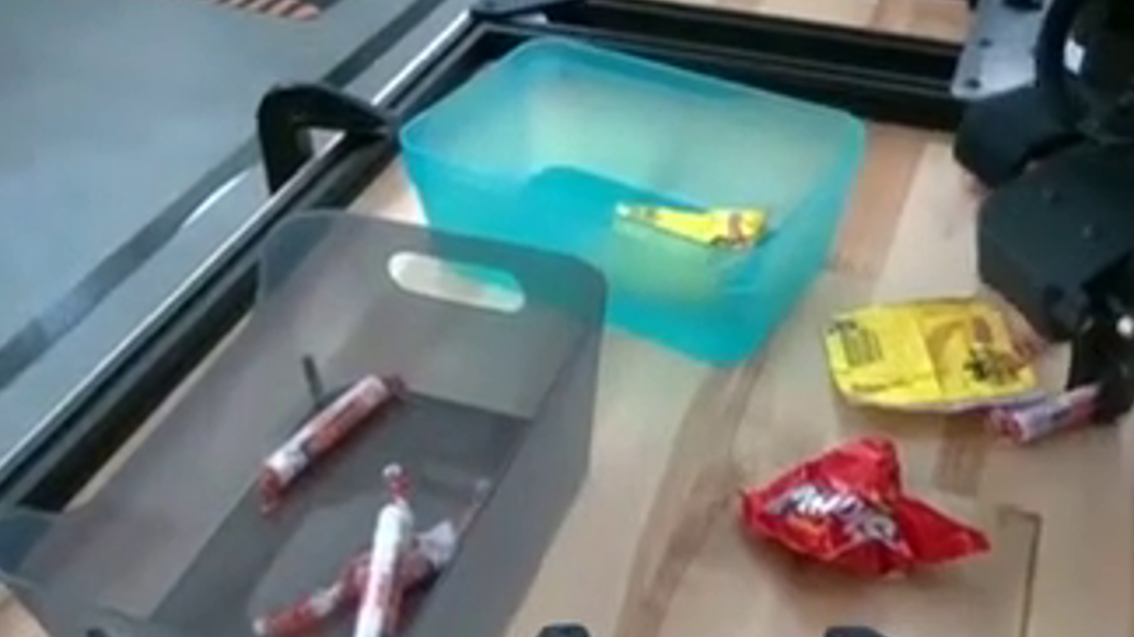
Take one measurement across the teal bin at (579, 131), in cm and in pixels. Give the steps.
Physical size ≈ 19.6 cm
Edge pixels: (419, 118), (828, 254)
Size in pixels = √((828 − 419)² + (254 − 118)²) = 431 px
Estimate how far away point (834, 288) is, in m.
0.532
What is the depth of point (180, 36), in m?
2.661
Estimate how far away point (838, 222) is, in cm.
53.2
